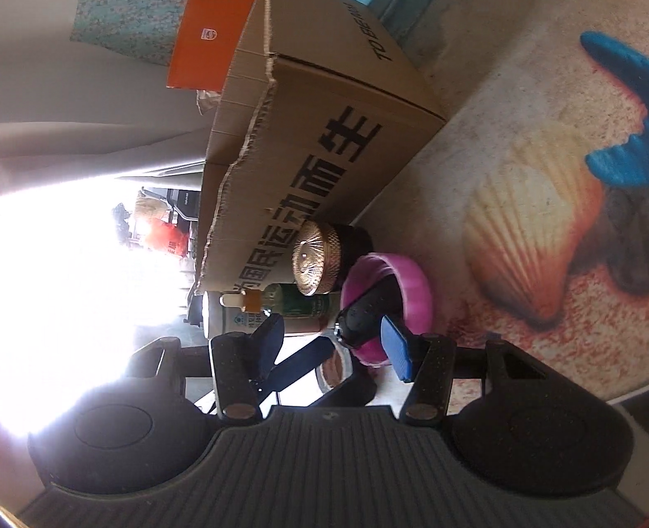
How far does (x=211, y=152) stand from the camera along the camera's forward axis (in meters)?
0.439

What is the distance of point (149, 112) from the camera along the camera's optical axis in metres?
1.224

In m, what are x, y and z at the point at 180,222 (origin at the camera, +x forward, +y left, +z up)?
(2.021, 1.029, 0.283)

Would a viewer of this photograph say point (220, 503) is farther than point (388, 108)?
No

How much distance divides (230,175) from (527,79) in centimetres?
18.4

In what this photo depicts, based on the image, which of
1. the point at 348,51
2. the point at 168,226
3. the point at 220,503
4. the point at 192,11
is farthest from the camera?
the point at 168,226

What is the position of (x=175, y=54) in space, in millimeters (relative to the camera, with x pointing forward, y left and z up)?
(783, 514, 705)

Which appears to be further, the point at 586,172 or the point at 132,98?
the point at 132,98

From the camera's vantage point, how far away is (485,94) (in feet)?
0.469

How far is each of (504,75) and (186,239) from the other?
2.171 meters

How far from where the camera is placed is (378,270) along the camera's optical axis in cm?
20.2

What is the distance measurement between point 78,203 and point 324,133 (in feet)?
8.527

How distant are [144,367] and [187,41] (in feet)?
3.642

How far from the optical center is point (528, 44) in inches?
4.32

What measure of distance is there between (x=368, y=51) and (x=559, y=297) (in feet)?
0.603

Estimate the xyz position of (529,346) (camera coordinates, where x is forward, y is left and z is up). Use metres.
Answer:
(0.121, -0.098, -0.041)

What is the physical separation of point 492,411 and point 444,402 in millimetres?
12

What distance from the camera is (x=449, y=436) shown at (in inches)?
2.02

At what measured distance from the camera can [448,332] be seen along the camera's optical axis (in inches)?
6.69

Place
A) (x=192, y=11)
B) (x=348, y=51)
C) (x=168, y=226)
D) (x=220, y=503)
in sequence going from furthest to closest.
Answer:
(x=168, y=226)
(x=192, y=11)
(x=348, y=51)
(x=220, y=503)

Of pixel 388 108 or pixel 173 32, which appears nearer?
pixel 388 108

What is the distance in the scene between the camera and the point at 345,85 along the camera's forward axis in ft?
0.447

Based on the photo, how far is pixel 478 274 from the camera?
153 mm
